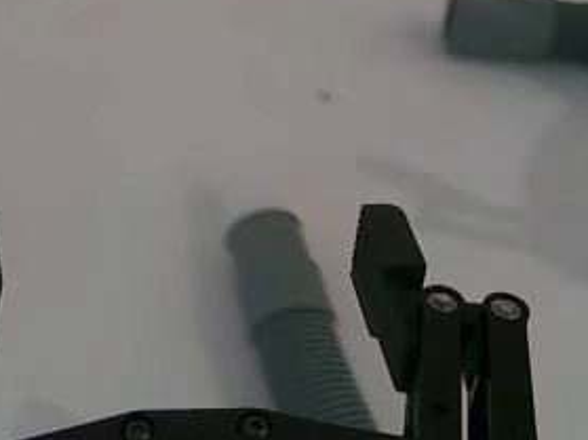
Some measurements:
In terms of distance to the camera, which is greater: the spot at (15, 133) or the spot at (251, 434)?
spot at (15, 133)

Say the depth of the spot at (66, 184). (in centimetres) Leave out the unit.
30.3

Guess how far the spot at (150, 47) is from the lens. (in centimetres) Leave out the unit.
35.6

Please identify which of the spot at (447, 192) and the spot at (17, 367) is nearest the camera.
spot at (17, 367)

what depth is the spot at (24, 291) at
(in centimetres) Leave out the unit.
27.1

For the log: distance between the spot at (15, 133) and the spot at (447, 192), in centimetres? Leave out the unit.
16.8

